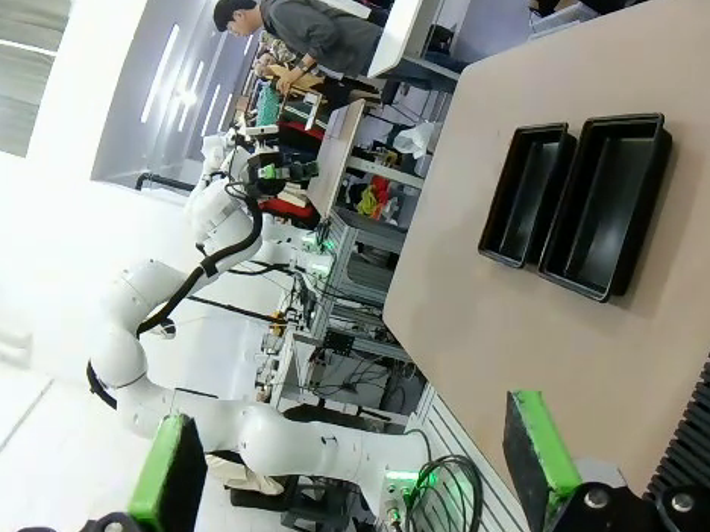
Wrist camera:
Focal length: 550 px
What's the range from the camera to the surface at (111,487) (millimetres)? about 3068 millimetres
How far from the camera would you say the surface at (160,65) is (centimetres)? about 440.5 centimetres
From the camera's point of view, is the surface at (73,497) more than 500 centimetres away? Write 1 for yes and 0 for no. 0
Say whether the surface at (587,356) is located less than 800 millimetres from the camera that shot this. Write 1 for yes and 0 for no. 1
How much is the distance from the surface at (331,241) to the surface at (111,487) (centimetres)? about 209.9 centimetres
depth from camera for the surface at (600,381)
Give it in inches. about 19.0 inches
